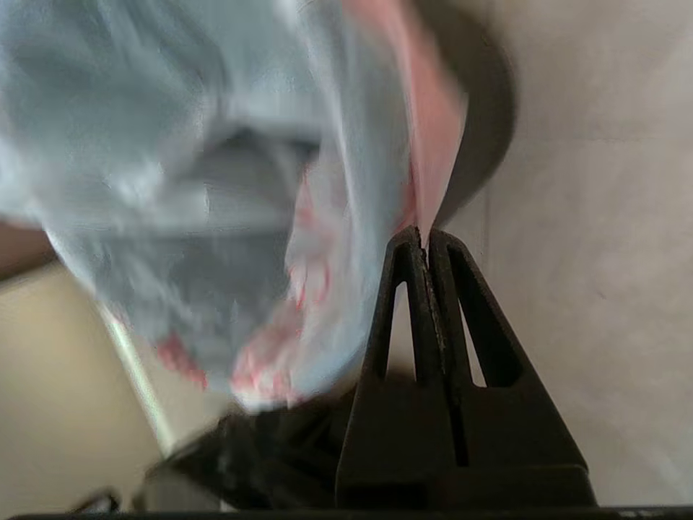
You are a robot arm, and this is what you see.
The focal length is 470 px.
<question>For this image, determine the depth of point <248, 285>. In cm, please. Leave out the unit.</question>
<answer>33.0</answer>
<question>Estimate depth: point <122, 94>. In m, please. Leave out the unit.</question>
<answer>0.275</answer>
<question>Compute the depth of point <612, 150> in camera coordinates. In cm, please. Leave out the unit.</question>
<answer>34.7</answer>
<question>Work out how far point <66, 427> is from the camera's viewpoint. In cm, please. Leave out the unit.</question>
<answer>99.8</answer>
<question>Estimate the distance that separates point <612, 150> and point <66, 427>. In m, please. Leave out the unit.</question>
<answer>1.099</answer>
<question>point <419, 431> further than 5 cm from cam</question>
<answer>yes</answer>
